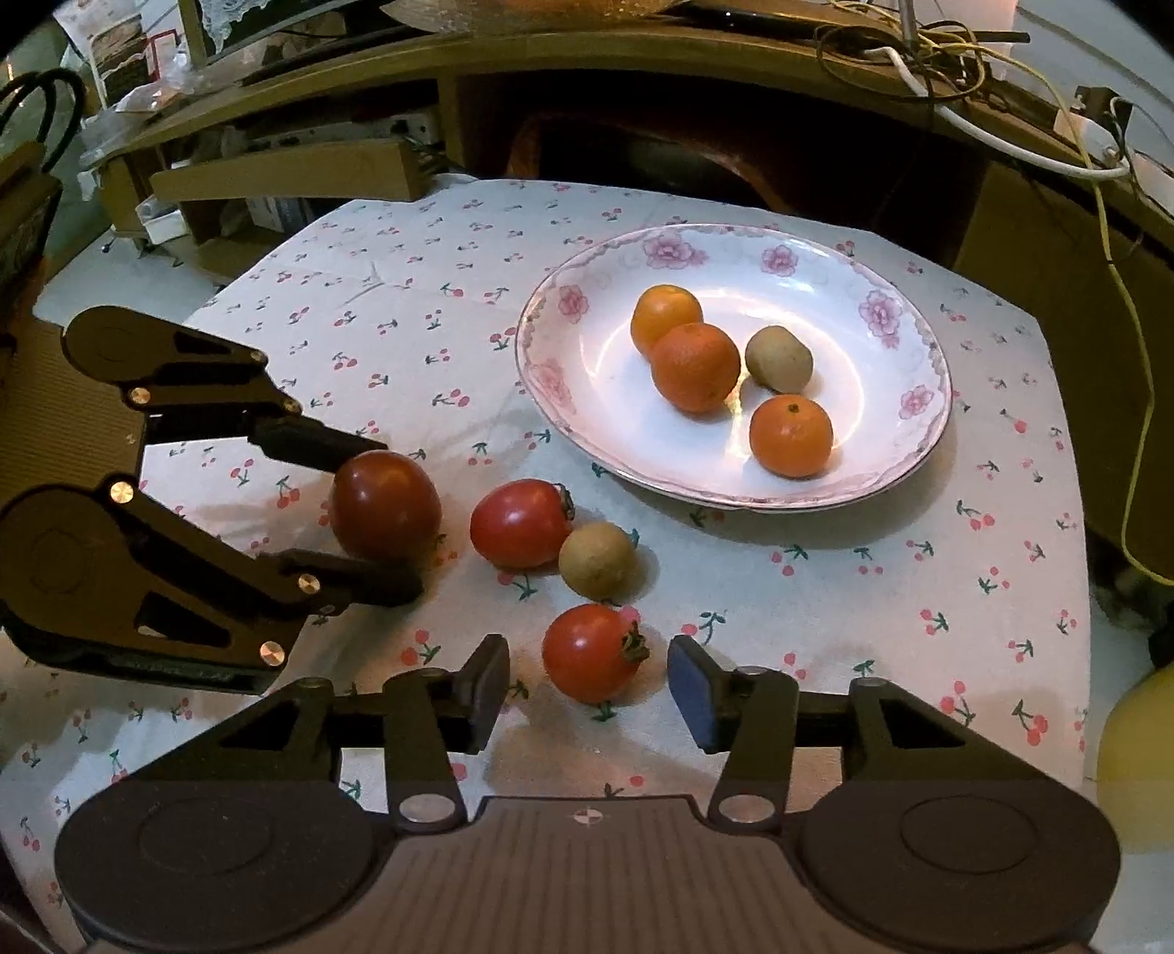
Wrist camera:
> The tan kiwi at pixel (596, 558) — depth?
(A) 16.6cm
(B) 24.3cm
A
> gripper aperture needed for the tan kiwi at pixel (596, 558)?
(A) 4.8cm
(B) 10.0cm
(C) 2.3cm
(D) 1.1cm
C
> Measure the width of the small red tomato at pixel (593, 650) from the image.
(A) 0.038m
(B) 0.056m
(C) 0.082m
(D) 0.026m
D
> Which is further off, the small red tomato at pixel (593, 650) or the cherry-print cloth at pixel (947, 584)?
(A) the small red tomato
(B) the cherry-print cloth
B
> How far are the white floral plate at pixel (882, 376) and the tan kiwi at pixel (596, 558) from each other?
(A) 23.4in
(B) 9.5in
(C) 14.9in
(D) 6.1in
D
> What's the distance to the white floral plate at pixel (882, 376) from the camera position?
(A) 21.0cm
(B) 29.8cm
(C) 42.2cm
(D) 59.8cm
A
